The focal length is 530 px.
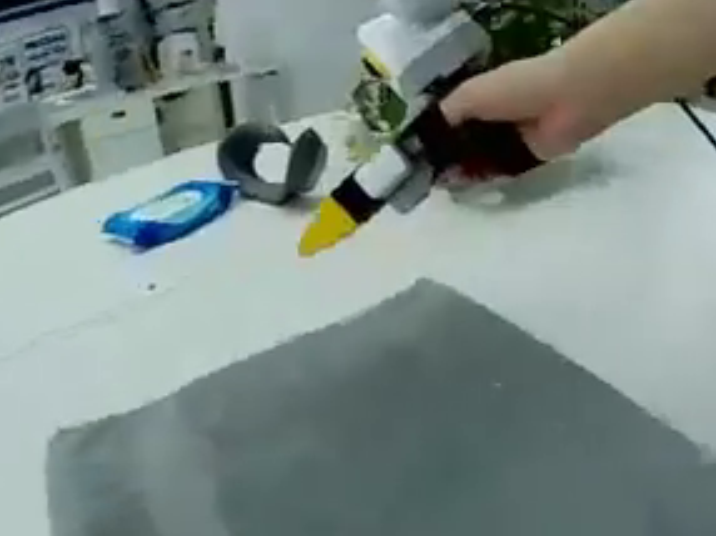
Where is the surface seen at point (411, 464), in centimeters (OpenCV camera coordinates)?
(3.3, 11.7, 30.1)

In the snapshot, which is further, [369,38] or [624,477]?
[369,38]

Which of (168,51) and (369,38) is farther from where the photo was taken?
(168,51)

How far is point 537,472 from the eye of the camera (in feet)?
0.934

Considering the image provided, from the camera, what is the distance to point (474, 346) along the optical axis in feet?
1.321

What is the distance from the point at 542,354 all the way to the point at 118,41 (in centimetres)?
365.2

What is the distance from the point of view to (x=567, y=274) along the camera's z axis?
49.6 cm

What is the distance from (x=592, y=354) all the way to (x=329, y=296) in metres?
0.241

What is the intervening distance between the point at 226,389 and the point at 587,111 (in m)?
0.309

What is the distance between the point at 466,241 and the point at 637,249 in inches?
7.78

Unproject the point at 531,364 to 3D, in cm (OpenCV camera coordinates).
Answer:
(13.0, 7.0, 37.6)

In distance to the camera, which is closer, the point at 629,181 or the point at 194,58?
the point at 629,181

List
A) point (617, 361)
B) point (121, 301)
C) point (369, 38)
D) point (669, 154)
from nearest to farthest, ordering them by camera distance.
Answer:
point (369, 38) < point (617, 361) < point (121, 301) < point (669, 154)

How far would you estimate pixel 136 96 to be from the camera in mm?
2619

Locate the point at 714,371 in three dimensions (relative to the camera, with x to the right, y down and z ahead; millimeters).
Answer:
(284, 75, 344)

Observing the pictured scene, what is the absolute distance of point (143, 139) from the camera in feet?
8.682

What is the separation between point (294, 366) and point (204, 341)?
9.4 centimetres

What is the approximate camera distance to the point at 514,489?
0.275m

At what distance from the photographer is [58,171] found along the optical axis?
236.5cm

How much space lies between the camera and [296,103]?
3326 mm

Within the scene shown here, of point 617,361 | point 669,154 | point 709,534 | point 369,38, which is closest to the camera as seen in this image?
point 709,534

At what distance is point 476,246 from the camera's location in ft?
1.849

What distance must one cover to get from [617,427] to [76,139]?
279.5 centimetres
